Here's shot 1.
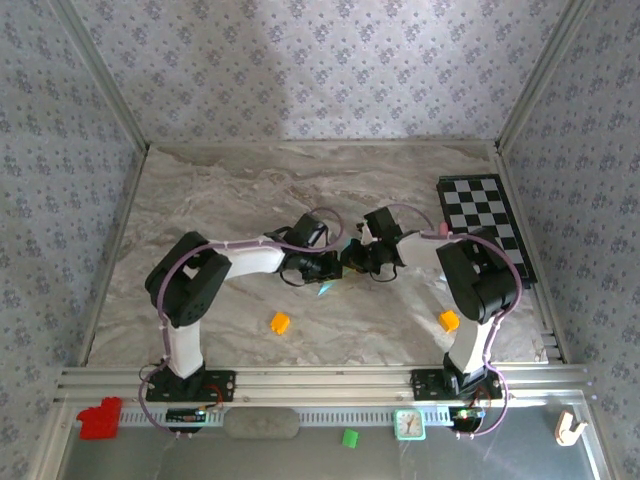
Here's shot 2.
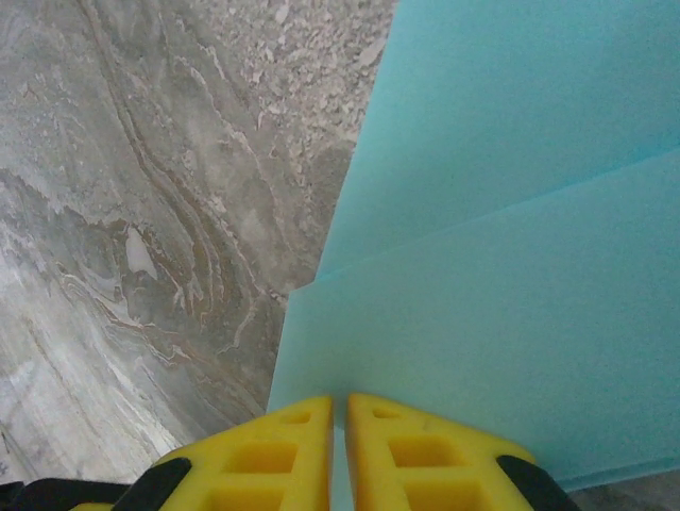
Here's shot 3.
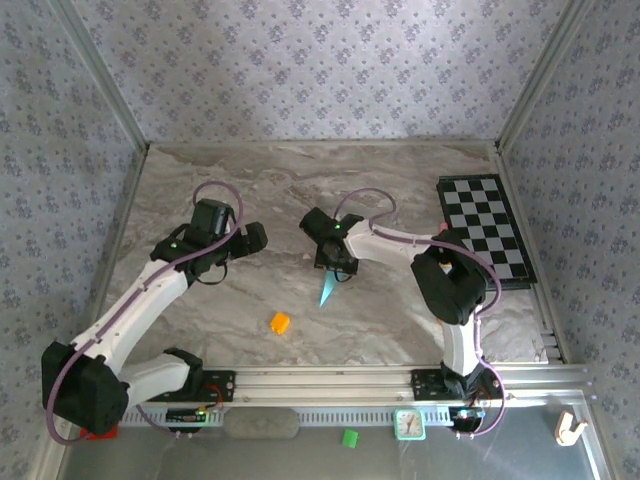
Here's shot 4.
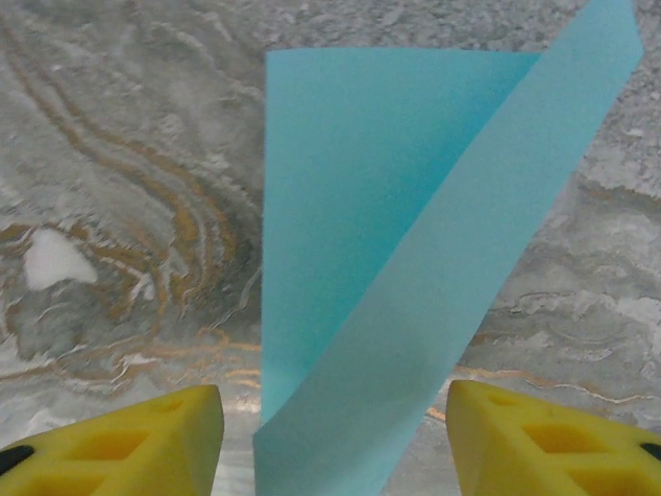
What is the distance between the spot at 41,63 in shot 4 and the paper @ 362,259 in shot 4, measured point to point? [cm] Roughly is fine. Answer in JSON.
{"value_cm": 10}
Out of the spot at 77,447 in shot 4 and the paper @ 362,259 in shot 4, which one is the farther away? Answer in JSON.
{"value": "paper @ 362,259 in shot 4"}
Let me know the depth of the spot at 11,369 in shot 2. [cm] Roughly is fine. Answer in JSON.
{"value_cm": 40}
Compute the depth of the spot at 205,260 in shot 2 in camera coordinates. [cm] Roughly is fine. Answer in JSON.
{"value_cm": 12}
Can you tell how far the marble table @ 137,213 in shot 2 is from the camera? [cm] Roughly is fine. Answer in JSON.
{"value_cm": 14}
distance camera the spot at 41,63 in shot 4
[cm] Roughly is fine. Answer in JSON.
{"value_cm": 11}
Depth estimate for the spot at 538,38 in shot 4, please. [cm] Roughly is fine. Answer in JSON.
{"value_cm": 10}
